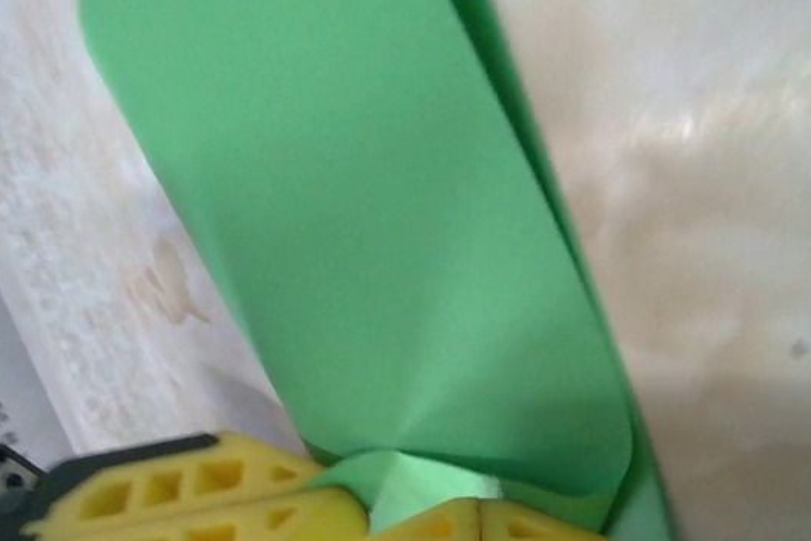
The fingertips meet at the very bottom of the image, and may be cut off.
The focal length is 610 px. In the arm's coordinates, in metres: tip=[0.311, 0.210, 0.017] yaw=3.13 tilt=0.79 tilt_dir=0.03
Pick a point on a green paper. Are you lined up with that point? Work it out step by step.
Green paper: at (297, 79)
Going straight down, the gripper lands at: (509, 504)
Offset right in the picture: about -0.041 m
Offset up in the picture: about 0.062 m
Picture right, in the arm's axes = (cos(yaw), sin(yaw)) = (cos(3.13), sin(3.13)) = (-1.000, 0.012)
Picture up, in the arm's axes = (-sin(yaw), cos(yaw)) = (-0.012, -1.000)
Move = offset right * picture right + offset up * picture up = -0.041 * (-1.000, 0.012) + 0.062 * (-0.012, -1.000) = (0.040, -0.062) m
Target = tip + move = (0.311, 0.210) + (0.040, -0.062) = (0.351, 0.148) m
Distance to move = sqrt(0.040^2 + (-0.062)^2) = 0.074 m
Lined up (within 0.02 m)? 0.074 >= 0.02, so no
